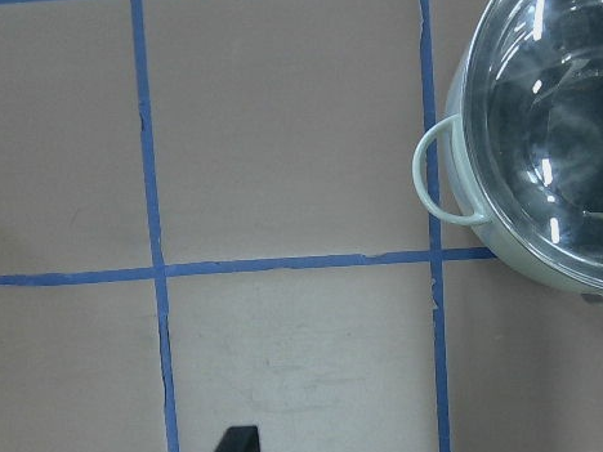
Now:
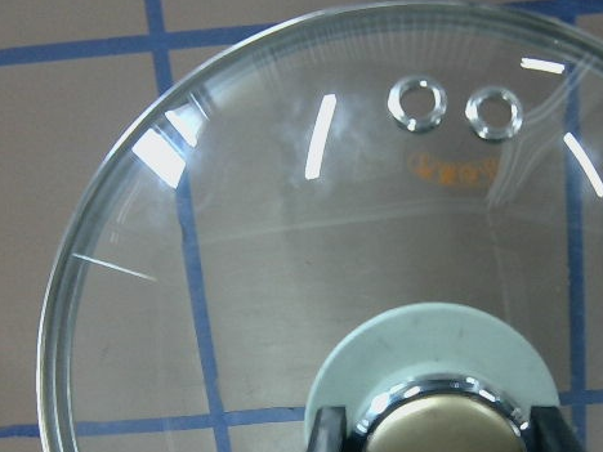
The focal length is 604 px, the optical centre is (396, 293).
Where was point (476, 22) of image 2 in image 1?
out of view
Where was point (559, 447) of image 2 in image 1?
on the gripper
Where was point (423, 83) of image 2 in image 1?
out of view
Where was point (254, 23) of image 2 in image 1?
out of view
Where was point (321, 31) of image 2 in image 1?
out of view
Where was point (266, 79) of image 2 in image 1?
out of view
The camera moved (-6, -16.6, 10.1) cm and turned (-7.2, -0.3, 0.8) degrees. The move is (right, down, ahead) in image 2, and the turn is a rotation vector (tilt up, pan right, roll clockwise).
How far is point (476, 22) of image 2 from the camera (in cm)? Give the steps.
Same point in image 1: out of view, so can't triangulate
Depth ≈ 18.8 cm
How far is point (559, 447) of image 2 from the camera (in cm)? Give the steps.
Same point in image 1: it moves with the camera, so can't triangulate
Depth ≈ 12.9 cm
